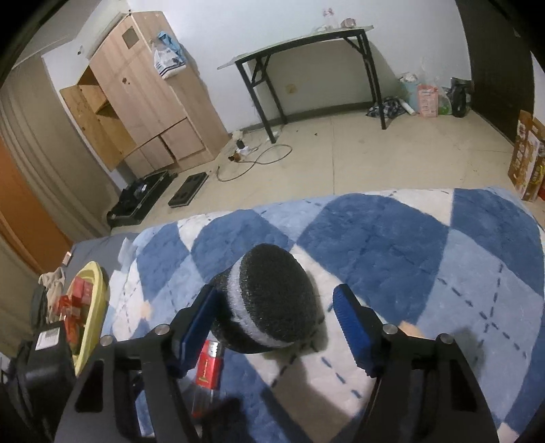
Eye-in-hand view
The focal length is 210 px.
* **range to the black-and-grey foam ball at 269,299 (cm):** 11.6
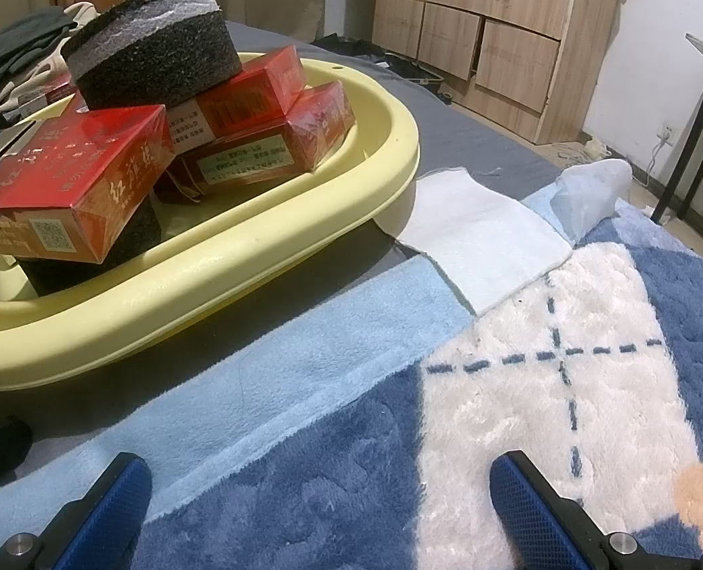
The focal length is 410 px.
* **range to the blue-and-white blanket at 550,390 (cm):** 12.0
